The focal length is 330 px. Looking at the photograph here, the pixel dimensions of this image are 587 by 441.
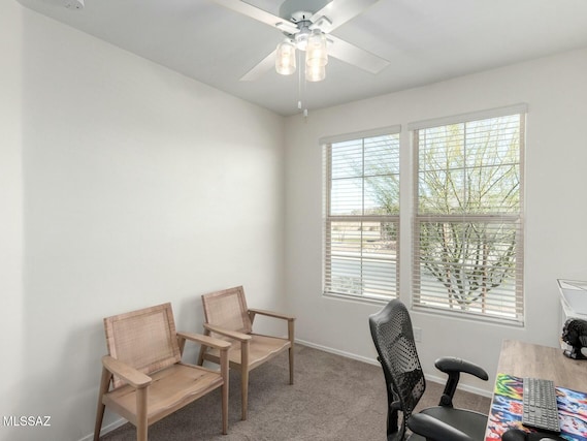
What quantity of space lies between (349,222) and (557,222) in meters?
1.74

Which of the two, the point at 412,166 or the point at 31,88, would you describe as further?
the point at 412,166

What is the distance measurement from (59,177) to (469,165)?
3065 mm

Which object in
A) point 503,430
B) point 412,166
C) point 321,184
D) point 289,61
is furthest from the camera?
point 321,184

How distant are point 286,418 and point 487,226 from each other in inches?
86.7

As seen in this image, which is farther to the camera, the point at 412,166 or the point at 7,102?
the point at 412,166

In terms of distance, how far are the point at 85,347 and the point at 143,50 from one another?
82.1 inches

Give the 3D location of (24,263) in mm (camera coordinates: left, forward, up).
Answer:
(1536, 1854, -247)

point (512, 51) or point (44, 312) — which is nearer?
point (44, 312)

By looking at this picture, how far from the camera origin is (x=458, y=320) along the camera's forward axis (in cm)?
281

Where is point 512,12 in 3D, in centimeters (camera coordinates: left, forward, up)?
(-127, 190, 120)

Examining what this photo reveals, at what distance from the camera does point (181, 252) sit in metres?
2.73

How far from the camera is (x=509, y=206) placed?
8.65 feet

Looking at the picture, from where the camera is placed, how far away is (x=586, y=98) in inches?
91.0

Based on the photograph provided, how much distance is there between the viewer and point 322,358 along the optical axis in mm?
3369

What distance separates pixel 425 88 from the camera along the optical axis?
2.96m

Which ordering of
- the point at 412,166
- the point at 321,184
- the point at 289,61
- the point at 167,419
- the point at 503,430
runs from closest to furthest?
the point at 503,430 < the point at 289,61 < the point at 167,419 < the point at 412,166 < the point at 321,184

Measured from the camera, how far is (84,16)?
1.95 metres

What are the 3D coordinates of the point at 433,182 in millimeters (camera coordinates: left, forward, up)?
(-1276, 2973, 347)

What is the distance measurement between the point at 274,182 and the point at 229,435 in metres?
2.47

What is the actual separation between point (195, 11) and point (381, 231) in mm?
2424

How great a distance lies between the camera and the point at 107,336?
6.84 ft

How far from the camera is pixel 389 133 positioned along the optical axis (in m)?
3.18
